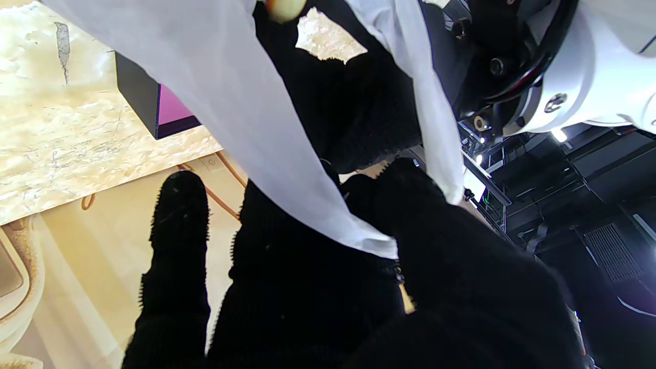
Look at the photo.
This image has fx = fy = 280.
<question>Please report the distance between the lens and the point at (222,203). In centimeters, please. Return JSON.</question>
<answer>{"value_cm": 56}</answer>
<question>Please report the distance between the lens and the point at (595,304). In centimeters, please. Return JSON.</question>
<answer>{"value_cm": 229}</answer>
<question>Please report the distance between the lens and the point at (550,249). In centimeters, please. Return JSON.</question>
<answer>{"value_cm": 293}</answer>
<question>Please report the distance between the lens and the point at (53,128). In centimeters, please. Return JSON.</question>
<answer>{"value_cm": 29}</answer>
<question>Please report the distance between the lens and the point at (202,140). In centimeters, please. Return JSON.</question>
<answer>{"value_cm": 52}</answer>
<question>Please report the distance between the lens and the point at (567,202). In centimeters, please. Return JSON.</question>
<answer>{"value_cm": 301}</answer>
